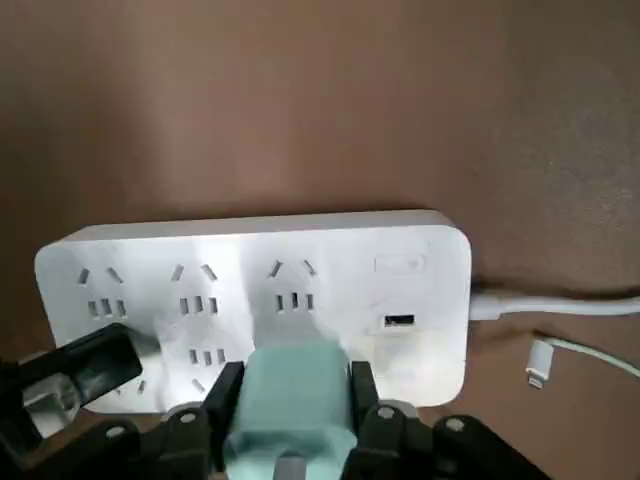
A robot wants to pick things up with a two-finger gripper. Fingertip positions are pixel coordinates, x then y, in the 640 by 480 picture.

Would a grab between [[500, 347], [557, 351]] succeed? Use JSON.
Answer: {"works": true}

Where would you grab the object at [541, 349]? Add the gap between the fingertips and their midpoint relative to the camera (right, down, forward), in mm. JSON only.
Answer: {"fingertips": [[498, 376], [558, 323]], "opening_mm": 40, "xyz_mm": [104, 55, 193]}

